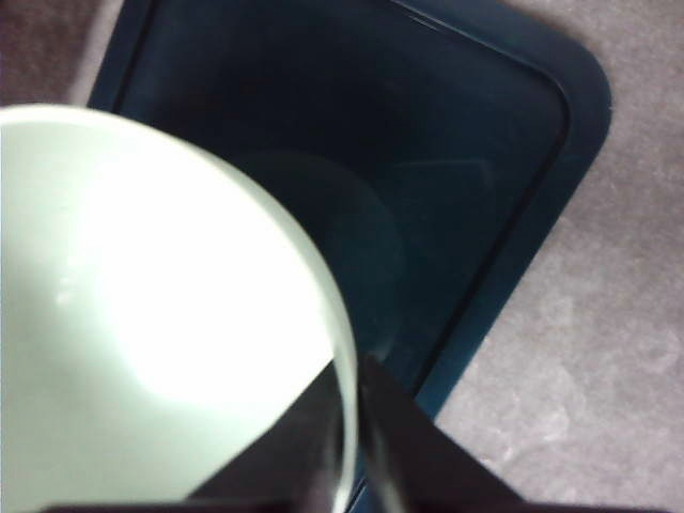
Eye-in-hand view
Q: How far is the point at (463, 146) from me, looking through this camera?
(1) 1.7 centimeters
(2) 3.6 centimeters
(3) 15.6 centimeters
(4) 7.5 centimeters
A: (3) 15.6 centimeters
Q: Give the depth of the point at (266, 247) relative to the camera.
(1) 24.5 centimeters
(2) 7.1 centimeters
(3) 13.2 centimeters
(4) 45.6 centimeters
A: (3) 13.2 centimeters
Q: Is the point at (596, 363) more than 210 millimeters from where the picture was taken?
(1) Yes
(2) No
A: (2) No
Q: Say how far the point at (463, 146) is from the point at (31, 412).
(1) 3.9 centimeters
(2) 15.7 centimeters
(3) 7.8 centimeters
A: (2) 15.7 centimeters
